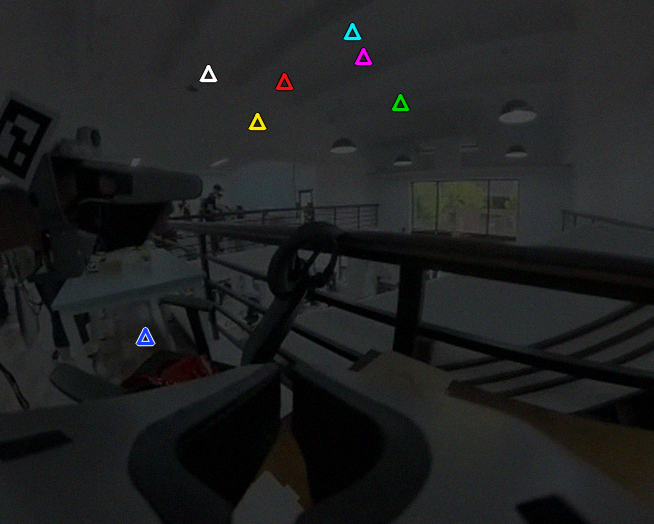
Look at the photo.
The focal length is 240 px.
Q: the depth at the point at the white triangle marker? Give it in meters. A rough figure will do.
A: The range from the camera to the point at the white triangle marker is 3.2 meters.
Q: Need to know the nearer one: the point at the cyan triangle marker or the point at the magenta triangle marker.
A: Weighing the point at the cyan triangle marker against the point at the magenta triangle marker for camera distance, the nearer is the point at the cyan triangle marker.
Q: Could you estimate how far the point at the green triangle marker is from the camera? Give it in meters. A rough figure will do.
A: The point at the green triangle marker lies at roughly 4.4 meters from the camera.
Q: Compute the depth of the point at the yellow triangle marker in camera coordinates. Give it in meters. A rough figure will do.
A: The point at the yellow triangle marker appears at a camera distance of 4.4 meters.
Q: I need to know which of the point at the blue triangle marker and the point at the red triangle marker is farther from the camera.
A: Between the point at the blue triangle marker and the point at the red triangle marker, the more distant from the lens is the point at the red triangle marker.
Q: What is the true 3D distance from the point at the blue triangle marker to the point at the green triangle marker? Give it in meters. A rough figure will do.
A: Measured in 3D, the distance from the point at the blue triangle marker to the point at the green triangle marker is 5.8 meters.
